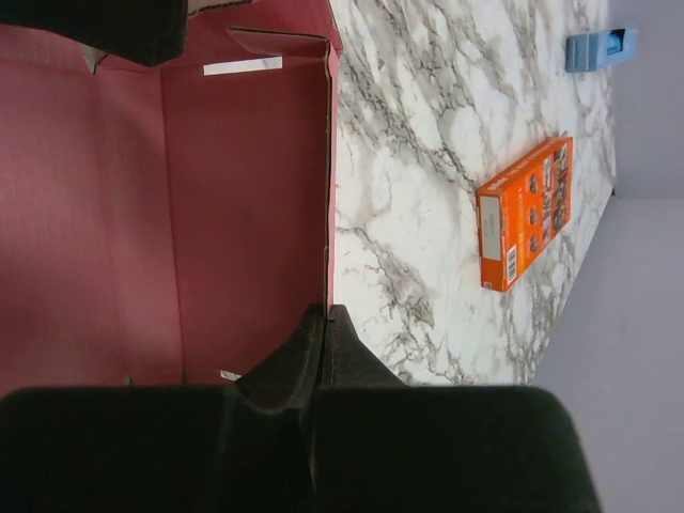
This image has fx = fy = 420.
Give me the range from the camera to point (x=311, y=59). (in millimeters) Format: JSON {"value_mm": 131}
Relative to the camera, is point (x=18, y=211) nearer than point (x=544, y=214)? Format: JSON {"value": true}
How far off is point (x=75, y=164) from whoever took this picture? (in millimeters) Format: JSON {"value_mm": 136}
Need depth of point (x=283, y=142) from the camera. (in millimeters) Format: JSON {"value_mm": 142}
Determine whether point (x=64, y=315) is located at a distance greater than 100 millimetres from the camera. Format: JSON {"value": true}
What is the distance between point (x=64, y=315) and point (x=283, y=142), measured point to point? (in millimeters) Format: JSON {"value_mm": 94}
